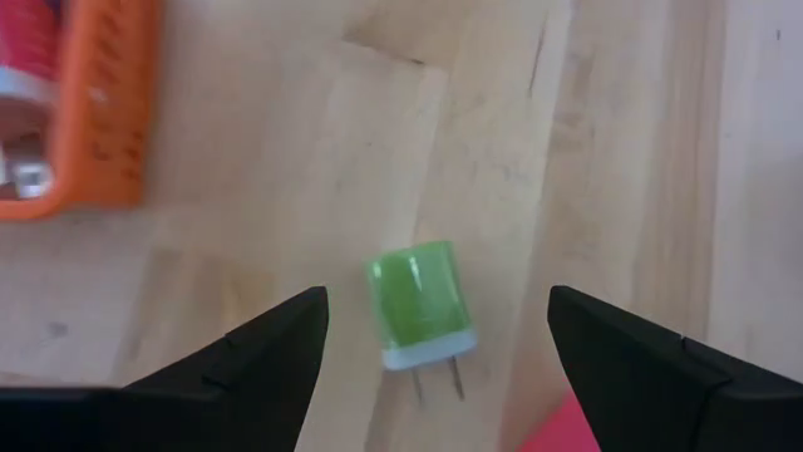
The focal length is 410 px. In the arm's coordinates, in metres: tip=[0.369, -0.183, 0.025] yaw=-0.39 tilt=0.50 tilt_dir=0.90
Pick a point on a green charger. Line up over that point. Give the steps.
Green charger: at (422, 305)
Spot straight below the gripper: (436, 299)
Error right in the image ≈ -0.004 m
Error up in the image ≈ -0.002 m
Image right, in the arm's axes = (cos(yaw), sin(yaw)) = (cos(-0.39), sin(-0.39)) = (0.925, -0.380)
Image up, in the arm's axes = (-sin(yaw), cos(yaw)) = (0.380, 0.925)
Move = error right × image right + error up × image up = -0.004 × (0.925, -0.380) + (-0.002) × (0.380, 0.925) = (-0.004, 0.000) m
New position = tip + move = (0.369, -0.183) + (-0.004, 0.000) = (0.365, -0.183) m
Length of the move = √((-0.004)² + 0.000²) = 0.004 m
Lined up to begin with (within 0.02 m)? 0.004 < 0.02, so yes
